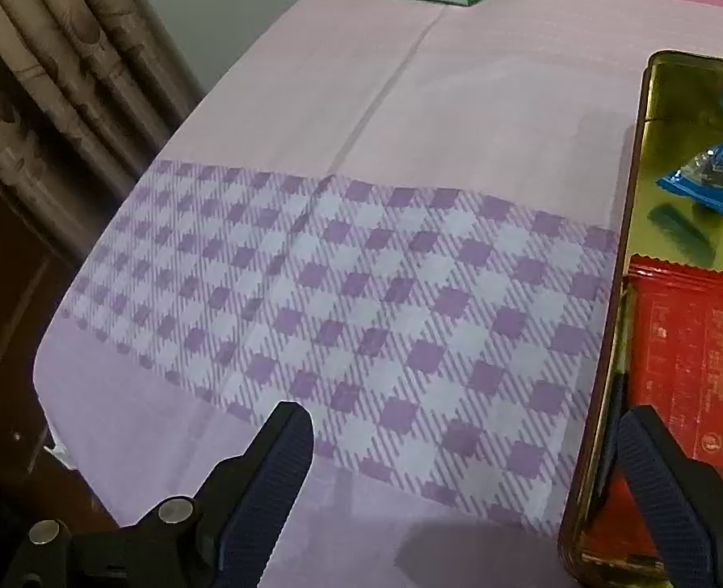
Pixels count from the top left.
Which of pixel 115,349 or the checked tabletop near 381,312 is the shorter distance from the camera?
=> Checking pixel 115,349 against the checked tabletop near 381,312, the one with less depth is the checked tabletop near 381,312.
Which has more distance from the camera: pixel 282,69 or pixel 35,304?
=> Of pixel 35,304 and pixel 282,69, the more distant from the viewpoint is pixel 35,304.
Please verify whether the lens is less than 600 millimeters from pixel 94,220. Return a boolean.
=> False
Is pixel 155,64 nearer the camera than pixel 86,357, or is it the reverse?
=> Of pixel 86,357 and pixel 155,64, the one nearer the lens is pixel 86,357.
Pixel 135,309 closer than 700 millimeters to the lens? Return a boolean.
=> True
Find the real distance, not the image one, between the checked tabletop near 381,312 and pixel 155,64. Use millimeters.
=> The segment joining the checked tabletop near 381,312 and pixel 155,64 has a length of 893 millimeters.
